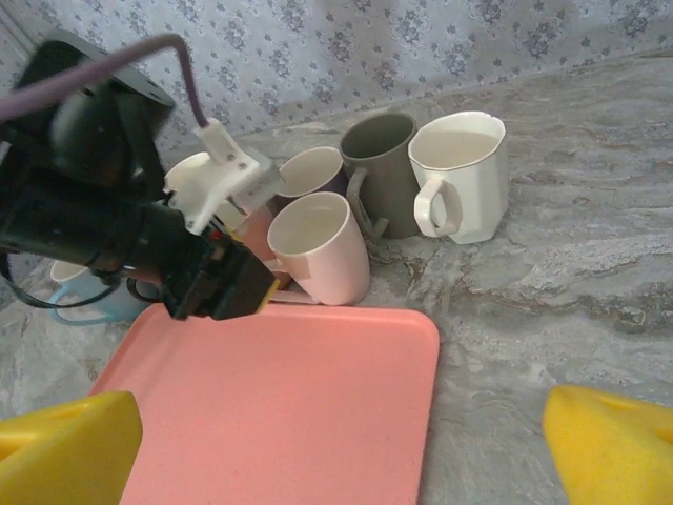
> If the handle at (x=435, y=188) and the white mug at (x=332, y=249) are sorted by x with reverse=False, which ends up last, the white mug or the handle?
the handle
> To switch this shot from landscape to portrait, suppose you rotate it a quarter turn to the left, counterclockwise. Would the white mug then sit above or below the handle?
below
